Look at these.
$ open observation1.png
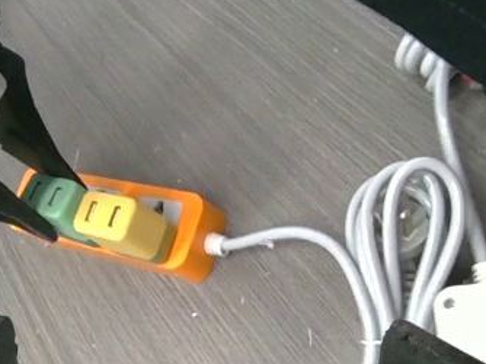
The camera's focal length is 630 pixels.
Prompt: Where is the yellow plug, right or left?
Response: left

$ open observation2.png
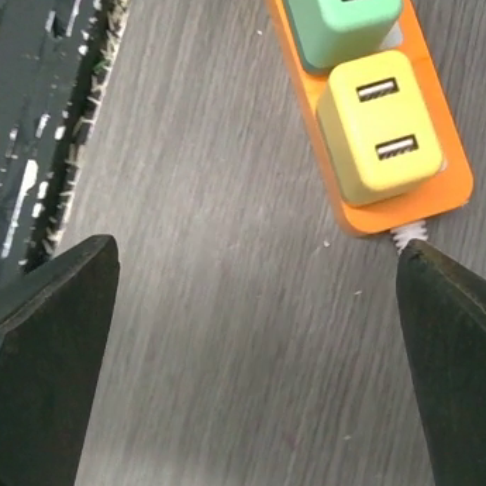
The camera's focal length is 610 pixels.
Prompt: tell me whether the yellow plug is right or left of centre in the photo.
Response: right

